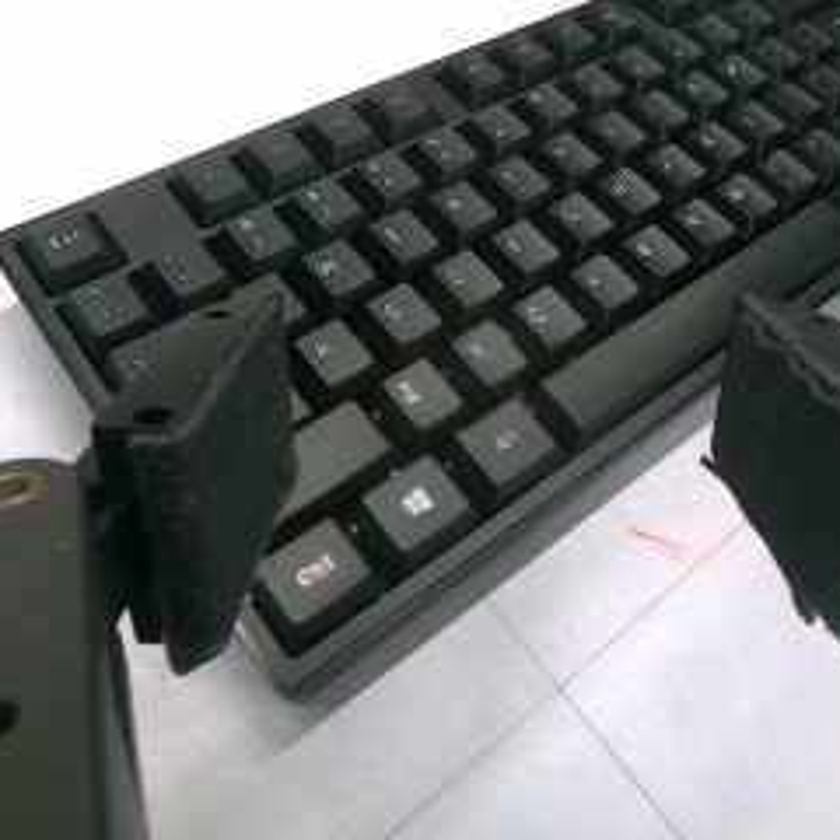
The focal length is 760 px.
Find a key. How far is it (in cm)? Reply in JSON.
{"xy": [414, 516], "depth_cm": 14.9}
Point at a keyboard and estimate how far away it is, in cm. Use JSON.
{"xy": [509, 222], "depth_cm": 19.6}
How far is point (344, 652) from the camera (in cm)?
13.9
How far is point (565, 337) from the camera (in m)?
0.175
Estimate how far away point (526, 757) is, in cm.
14.4
